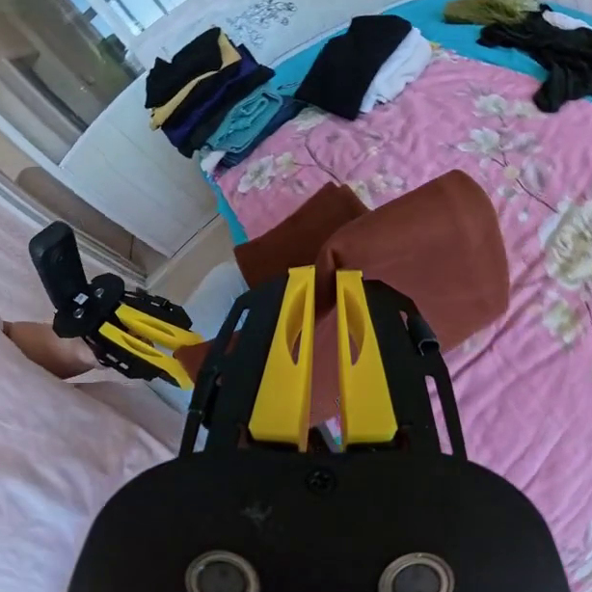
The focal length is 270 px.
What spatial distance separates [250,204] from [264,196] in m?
0.055

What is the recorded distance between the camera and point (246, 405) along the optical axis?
0.226 ft

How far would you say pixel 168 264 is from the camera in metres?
2.076

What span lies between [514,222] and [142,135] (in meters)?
1.783

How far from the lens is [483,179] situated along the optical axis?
44.9 centimetres

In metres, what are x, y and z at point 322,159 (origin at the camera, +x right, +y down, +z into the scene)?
(0.068, -0.367, 0.664)

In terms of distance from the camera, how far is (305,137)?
74.1 centimetres

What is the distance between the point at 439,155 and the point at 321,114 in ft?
1.474

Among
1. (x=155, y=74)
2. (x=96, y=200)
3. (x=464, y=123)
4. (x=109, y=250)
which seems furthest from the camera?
(x=109, y=250)

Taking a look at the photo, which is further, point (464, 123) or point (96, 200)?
point (96, 200)

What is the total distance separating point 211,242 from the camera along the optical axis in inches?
75.89

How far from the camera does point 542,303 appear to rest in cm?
32.6

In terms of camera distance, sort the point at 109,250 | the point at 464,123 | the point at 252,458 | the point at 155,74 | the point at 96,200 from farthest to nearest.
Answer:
the point at 109,250, the point at 96,200, the point at 155,74, the point at 464,123, the point at 252,458

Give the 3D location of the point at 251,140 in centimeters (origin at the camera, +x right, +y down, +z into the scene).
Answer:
(-15.8, -50.9, 79.4)

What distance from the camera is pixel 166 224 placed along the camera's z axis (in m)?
1.819

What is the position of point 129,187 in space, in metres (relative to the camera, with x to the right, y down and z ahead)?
(-1.097, -0.668, 1.481)

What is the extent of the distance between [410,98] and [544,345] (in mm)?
740

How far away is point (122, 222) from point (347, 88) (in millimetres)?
1699

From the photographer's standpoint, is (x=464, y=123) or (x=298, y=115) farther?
(x=298, y=115)

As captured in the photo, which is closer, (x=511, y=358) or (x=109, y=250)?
(x=511, y=358)

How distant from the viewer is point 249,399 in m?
0.070

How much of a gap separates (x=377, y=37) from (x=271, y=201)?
62.5 cm

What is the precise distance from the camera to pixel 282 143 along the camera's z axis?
0.772 meters
